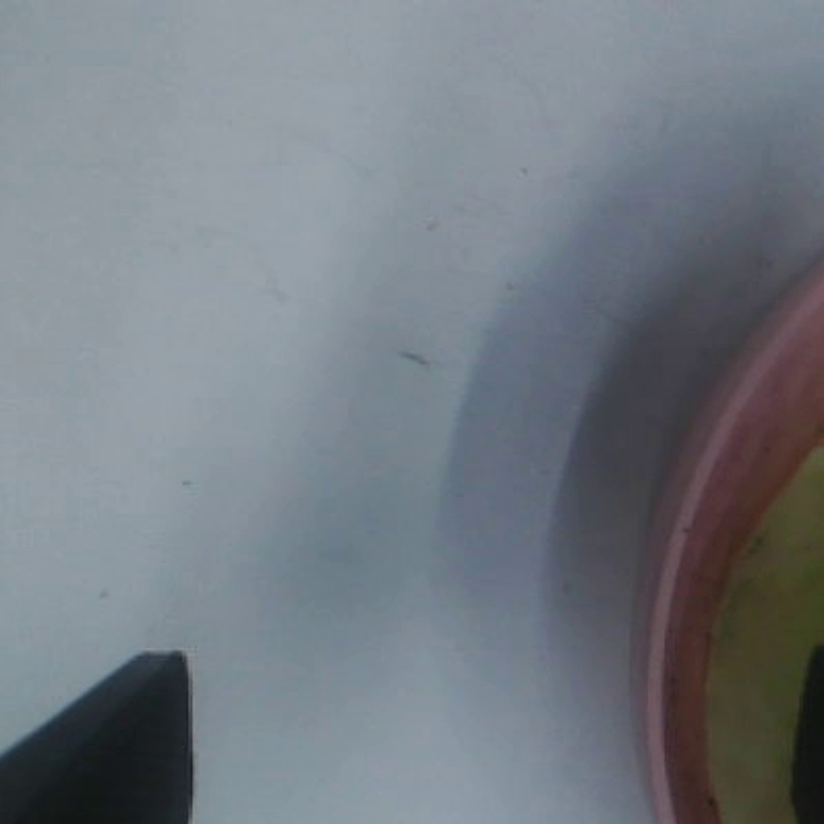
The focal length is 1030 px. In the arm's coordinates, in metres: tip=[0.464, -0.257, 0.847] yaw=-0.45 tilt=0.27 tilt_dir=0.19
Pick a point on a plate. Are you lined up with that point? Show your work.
Plate: at (746, 435)
Going straight down, the gripper lands at: (385, 516)
Gap right in the image ≈ 0.072 m
Gap up in the image ≈ 0.017 m
Image right, in the arm's axes = (cos(yaw), sin(yaw)) = (cos(-0.45), sin(-0.45)) = (0.900, -0.435)
Image up, in the arm's axes = (-sin(yaw), cos(yaw)) = (0.435, 0.900)
Move = gap right * image right + gap up * image up = 0.072 * (0.900, -0.435) + 0.017 * (0.435, 0.900) = (0.072, -0.016) m
Target = tip + move = (0.464, -0.257) + (0.072, -0.016) = (0.536, -0.273) m
Distance to move = sqrt(0.072^2 + (-0.016)^2) = 0.074 m
Lined up (within 0.02 m)? 0.074 >= 0.02, so no
